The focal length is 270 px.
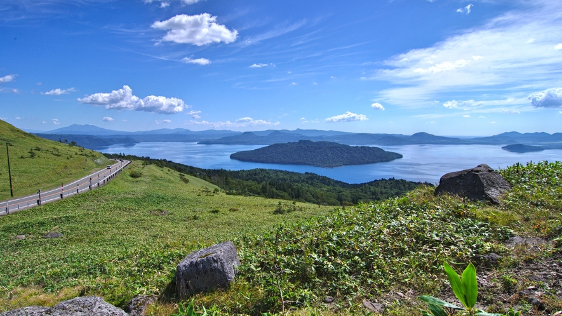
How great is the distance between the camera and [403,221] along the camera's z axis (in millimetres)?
6426

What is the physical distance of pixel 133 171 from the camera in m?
41.6

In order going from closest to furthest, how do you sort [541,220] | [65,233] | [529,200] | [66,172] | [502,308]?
[502,308] → [541,220] → [529,200] → [65,233] → [66,172]

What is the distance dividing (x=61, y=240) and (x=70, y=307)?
542 inches

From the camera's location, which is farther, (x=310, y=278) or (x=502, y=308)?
(x=310, y=278)

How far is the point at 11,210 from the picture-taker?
20859 mm

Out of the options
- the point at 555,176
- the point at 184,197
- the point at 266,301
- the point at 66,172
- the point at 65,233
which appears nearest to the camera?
the point at 266,301

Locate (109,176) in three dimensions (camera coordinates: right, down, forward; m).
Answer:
(-21.41, 2.34, 34.31)

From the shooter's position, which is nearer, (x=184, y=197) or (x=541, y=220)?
(x=541, y=220)

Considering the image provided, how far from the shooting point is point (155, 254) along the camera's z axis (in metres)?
7.84

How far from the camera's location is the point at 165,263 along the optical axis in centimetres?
702

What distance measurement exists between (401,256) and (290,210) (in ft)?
63.4

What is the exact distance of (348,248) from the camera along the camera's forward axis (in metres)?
5.72

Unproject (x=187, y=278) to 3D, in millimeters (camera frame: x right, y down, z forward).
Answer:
(-1685, 2173, 4961)

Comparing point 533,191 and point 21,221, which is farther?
point 21,221

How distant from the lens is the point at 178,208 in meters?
24.1

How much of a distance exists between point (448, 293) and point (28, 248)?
677 inches

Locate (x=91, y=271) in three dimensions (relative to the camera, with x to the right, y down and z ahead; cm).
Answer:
(-553, 331, 802)

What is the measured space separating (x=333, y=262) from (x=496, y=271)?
2569 millimetres

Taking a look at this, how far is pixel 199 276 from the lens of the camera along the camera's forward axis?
4980 millimetres

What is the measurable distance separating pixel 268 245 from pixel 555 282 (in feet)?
17.2

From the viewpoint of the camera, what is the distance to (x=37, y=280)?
7875 millimetres

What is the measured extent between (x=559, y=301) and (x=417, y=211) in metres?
4.31
